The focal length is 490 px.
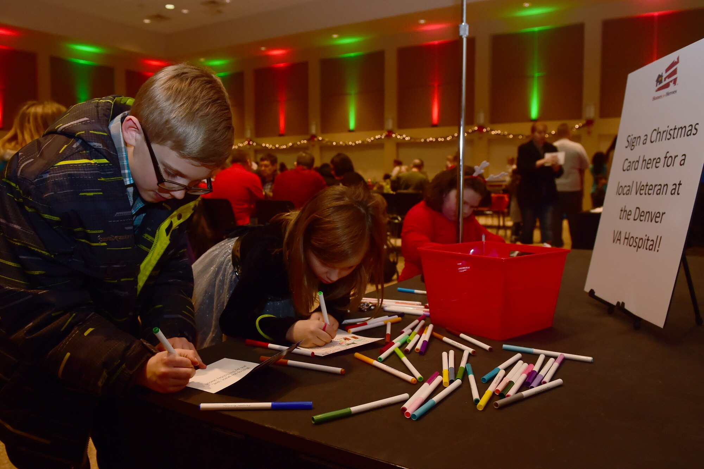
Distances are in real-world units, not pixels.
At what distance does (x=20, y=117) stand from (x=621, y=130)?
2.80m

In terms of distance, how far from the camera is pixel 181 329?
1.17 metres

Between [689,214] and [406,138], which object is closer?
[689,214]

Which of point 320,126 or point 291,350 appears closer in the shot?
point 291,350

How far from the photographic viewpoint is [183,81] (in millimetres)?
959

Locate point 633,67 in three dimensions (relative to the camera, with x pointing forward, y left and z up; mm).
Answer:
(8797, -5042, 2986)

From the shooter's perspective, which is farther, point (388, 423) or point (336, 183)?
point (336, 183)

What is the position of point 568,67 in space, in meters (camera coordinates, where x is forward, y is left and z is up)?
(9.35, -4.12, 3.17)

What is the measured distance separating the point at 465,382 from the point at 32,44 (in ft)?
40.2

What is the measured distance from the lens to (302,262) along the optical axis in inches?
50.4

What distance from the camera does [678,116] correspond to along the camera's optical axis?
1261 mm

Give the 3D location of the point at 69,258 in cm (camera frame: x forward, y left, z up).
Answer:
(90, 52, -4)

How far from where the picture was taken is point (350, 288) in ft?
4.67

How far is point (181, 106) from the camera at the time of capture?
0.94 metres

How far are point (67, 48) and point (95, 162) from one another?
471 inches

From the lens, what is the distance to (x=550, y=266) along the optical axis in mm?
1186

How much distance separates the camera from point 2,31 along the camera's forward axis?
9641 mm

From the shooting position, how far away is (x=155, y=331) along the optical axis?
832mm

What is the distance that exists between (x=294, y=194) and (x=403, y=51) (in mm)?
7152

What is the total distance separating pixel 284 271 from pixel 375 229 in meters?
0.28

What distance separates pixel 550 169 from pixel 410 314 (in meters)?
4.35

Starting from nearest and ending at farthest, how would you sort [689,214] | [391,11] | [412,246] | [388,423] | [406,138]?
1. [388,423]
2. [689,214]
3. [412,246]
4. [391,11]
5. [406,138]

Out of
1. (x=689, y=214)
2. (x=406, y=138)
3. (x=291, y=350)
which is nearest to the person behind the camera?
(x=291, y=350)
